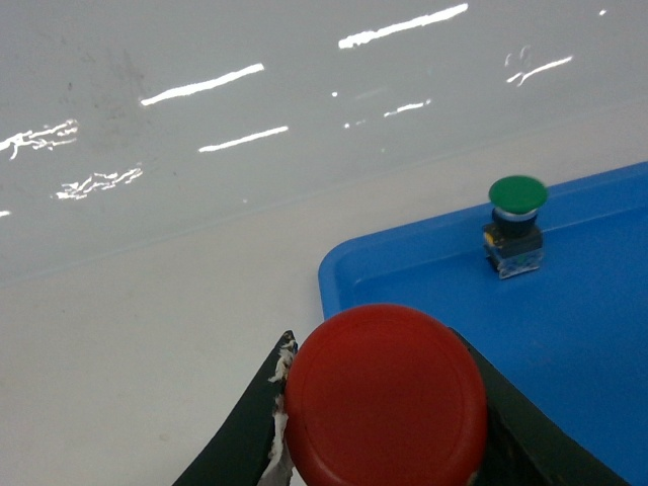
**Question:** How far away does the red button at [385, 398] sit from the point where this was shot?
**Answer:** 72 millimeters.

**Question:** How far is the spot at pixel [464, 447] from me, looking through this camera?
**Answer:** 65 millimeters.

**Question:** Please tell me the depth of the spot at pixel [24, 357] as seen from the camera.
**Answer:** 388 millimeters.

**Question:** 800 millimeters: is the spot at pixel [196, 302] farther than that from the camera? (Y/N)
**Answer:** N.

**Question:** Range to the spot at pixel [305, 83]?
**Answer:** 445 millimeters.

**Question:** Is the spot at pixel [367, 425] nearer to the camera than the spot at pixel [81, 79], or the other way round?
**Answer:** The spot at pixel [367, 425].

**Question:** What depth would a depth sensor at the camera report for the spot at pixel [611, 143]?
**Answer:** 420 millimeters.

